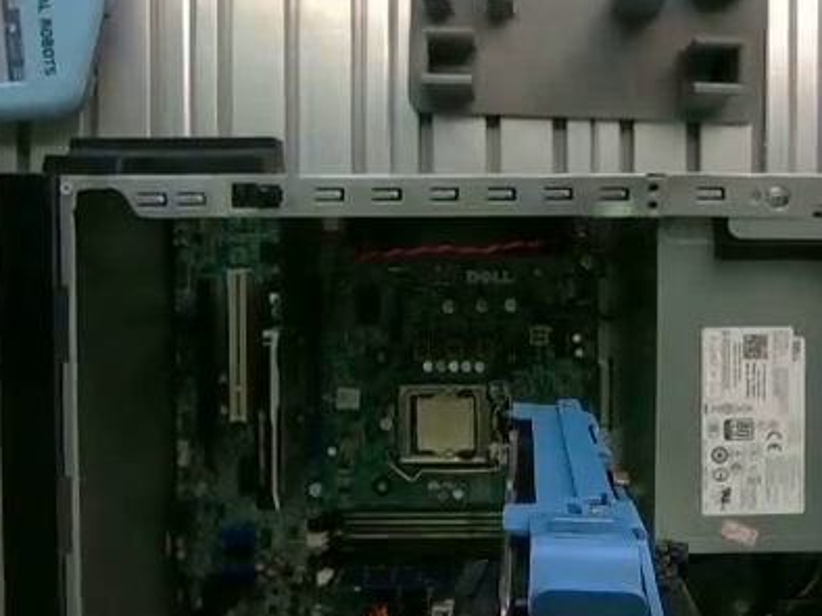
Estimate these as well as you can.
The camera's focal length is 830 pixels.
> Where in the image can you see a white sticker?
754,422
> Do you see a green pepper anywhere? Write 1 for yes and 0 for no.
0
